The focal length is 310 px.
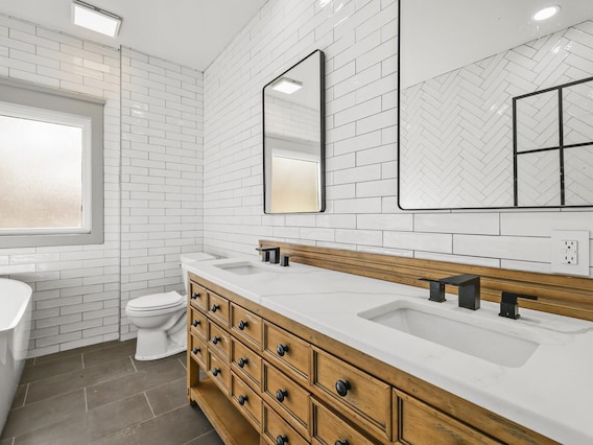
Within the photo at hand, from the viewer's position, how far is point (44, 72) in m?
2.85

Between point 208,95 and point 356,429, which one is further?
point 208,95

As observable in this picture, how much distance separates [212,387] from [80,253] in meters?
1.98

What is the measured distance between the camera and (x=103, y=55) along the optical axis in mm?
3110

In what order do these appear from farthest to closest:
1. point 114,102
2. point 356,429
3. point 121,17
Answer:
point 114,102
point 121,17
point 356,429

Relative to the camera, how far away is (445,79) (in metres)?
1.31

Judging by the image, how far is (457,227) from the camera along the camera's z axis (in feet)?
4.19

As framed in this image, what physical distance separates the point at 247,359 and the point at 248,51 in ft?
8.30

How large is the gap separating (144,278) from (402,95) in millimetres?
3048

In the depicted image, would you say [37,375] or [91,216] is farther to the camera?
[91,216]

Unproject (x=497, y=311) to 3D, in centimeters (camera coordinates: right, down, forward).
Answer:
(67, 30, 101)

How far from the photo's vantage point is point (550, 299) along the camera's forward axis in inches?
39.8

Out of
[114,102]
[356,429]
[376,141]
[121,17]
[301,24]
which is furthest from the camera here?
[114,102]

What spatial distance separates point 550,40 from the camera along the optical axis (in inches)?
39.8

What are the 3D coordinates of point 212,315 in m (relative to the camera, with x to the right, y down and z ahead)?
(-0.47, 0.52, 1.71)

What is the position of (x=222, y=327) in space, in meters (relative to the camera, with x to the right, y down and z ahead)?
(-0.38, 0.55, 1.60)

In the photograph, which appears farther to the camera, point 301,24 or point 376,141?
point 301,24

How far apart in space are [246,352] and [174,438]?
0.90 m

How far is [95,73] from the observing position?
307 centimetres

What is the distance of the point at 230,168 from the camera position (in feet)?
9.96

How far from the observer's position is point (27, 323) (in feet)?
7.22

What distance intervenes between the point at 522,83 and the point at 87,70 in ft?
11.8

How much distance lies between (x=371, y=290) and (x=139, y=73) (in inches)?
131
